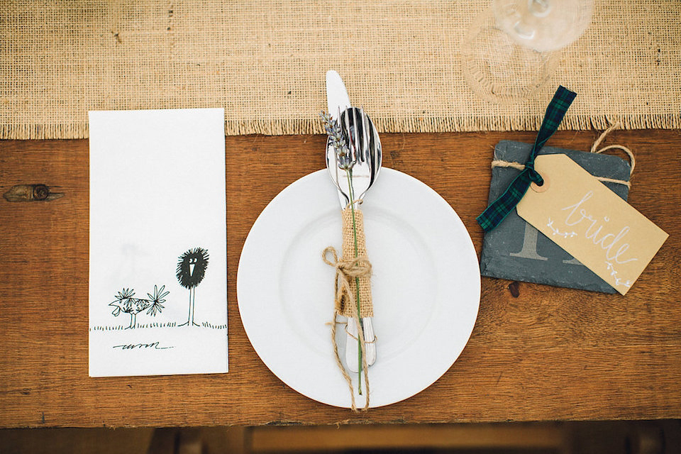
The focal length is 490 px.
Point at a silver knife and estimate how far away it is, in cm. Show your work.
Position in the image: (367, 325)
Edges: (333, 70), (356, 370)
Size in the image = √((356 − 333)² + (370 − 70)²) = 301 px
Actual size ≈ 22.8 cm
Depth = focal length × actual size / size in the image = 490 × 22.8 / 301 = 37.1 cm
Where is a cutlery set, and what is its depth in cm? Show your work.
Position in the image: (350, 196)
Edges: (335, 71), (358, 369)
Size in the image = √((358 − 335)² + (369 − 71)²) = 299 px
Actual size ≈ 21.9 cm
Depth = focal length × actual size / size in the image = 490 × 21.9 / 299 = 35.9 cm
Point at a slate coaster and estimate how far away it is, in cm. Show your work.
Position in the image: (530, 242)
Edges: (521, 279), (571, 150)
Size in the image = √((571 − 521)² + (279 − 150)²) = 138 px
Actual size ≈ 10.7 cm
Depth = focal length × actual size / size in the image = 490 × 10.7 / 138 = 38.0 cm
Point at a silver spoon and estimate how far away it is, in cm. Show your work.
Position in the image: (360, 186)
Edges: (354, 107), (356, 371)
Size in the image = √((356 − 354)² + (371 − 107)²) = 264 px
Actual size ≈ 19.4 cm
Depth = focal length × actual size / size in the image = 490 × 19.4 / 264 = 36.0 cm
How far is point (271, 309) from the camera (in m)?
0.366
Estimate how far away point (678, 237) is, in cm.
38.5
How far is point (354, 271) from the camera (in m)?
0.347
